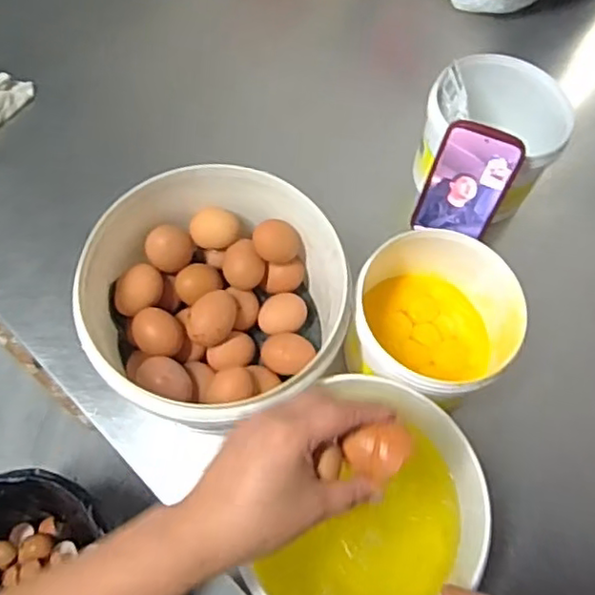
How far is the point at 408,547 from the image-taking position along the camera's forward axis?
0.56 metres

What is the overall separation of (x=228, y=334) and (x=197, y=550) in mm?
284

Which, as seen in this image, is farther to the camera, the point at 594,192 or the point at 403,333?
the point at 594,192

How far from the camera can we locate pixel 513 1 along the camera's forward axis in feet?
2.85

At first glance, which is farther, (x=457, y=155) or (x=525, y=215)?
(x=525, y=215)

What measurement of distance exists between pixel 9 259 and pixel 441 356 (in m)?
0.49

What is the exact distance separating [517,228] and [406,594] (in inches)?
16.77

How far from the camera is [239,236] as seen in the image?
25.24 inches

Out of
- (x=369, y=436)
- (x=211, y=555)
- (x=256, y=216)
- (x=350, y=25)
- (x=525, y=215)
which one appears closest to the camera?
(x=211, y=555)

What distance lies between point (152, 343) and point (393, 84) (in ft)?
2.38

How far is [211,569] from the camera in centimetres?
35.1

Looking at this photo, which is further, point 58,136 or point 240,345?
point 58,136

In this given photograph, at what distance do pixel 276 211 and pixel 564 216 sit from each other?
37.8 cm

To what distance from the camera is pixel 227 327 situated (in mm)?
608

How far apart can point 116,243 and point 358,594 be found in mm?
372

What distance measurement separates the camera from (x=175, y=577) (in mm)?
346

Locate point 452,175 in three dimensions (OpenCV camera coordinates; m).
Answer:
(0.166, -0.131, 0.663)

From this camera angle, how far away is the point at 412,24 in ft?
3.36

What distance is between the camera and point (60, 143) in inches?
30.69

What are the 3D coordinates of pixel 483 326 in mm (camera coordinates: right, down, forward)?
(194, 28, 655)

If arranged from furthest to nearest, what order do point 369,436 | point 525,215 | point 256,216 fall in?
1. point 525,215
2. point 256,216
3. point 369,436

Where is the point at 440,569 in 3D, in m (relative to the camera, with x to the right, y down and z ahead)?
(0.126, 0.236, 0.574)

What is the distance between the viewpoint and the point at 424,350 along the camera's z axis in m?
0.64
